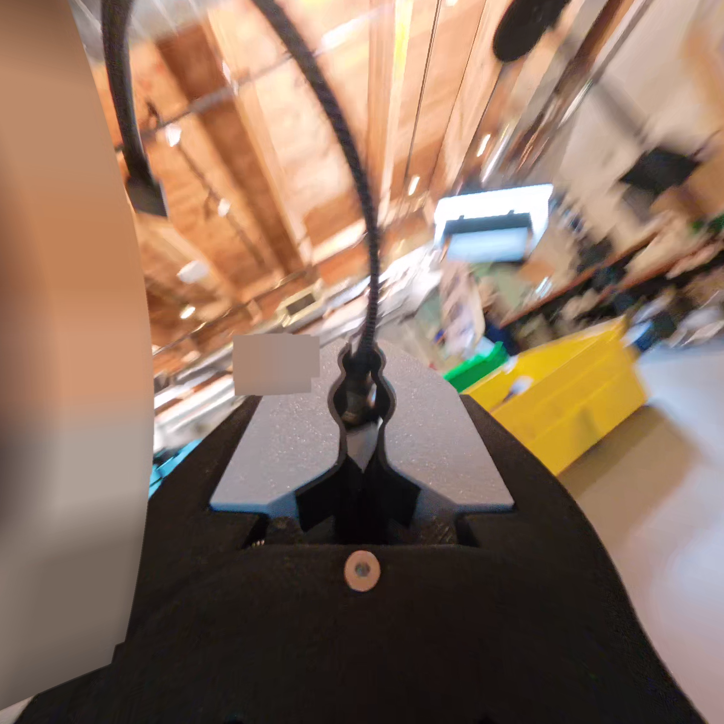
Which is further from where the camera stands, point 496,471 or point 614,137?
point 614,137

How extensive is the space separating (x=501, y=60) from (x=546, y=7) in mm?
201

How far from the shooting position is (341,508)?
0.538 ft

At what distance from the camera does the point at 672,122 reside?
3.436 meters

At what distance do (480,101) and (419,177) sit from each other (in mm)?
1358

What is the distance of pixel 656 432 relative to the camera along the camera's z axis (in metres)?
0.328

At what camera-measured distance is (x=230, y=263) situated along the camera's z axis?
160.43 inches

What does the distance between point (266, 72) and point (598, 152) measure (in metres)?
4.600

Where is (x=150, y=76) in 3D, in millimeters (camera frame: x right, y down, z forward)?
(-1359, -1837, 1953)

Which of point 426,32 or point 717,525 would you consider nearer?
point 717,525

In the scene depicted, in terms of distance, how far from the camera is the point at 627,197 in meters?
2.352

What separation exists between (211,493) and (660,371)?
2.043 ft

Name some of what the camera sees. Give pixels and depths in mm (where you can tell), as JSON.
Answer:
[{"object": "grey table", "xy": [646, 509], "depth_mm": 243}, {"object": "light panel", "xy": [490, 227], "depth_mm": 790}, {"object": "braided black USB cable", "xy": [344, 129]}]

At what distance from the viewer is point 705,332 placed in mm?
499

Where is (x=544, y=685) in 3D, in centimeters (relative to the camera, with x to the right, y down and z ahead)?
(2.3, 4.2, 3.9)

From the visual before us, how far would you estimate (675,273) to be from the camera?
163.3 centimetres

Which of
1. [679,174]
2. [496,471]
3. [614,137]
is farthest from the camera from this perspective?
[614,137]

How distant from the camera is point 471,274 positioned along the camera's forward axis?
3.973 ft
